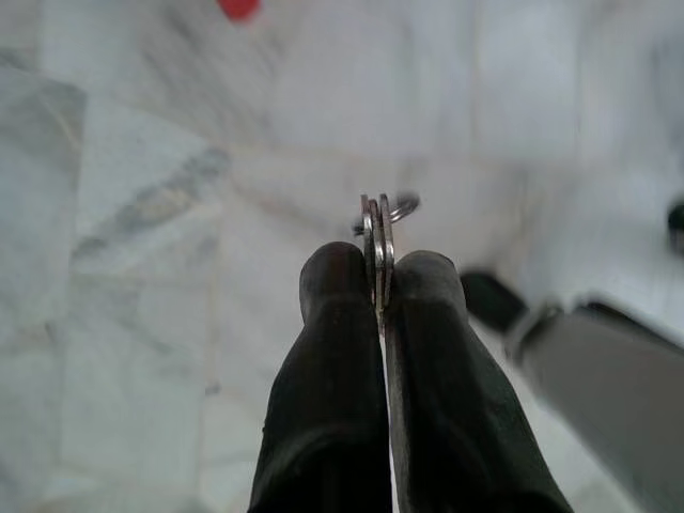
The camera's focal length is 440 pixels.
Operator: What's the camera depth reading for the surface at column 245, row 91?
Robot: 0.723 m
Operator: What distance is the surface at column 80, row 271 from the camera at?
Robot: 0.822 m
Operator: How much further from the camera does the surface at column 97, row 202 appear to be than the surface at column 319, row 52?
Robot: 0.116 m
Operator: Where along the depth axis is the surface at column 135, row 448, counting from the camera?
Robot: 0.811 m
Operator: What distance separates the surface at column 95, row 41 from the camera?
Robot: 0.832 m
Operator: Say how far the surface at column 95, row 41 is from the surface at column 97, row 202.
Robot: 0.318 m
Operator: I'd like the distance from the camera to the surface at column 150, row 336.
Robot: 0.785 m
